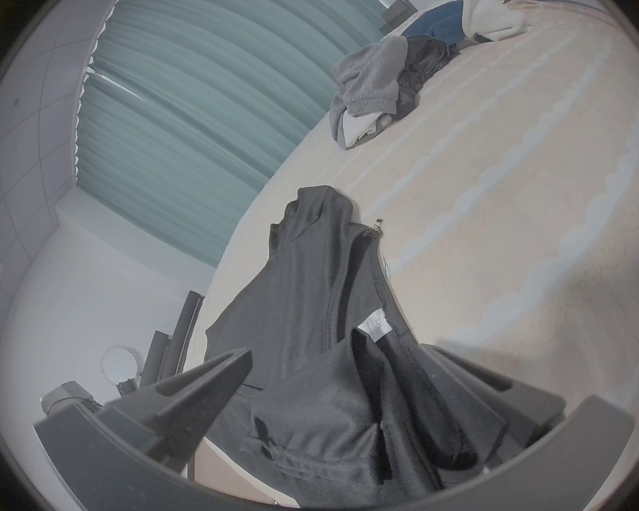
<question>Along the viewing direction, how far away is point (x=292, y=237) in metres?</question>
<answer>0.323</answer>
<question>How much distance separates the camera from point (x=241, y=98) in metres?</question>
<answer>1.132</answer>
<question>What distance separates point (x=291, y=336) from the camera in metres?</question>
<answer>0.195</answer>
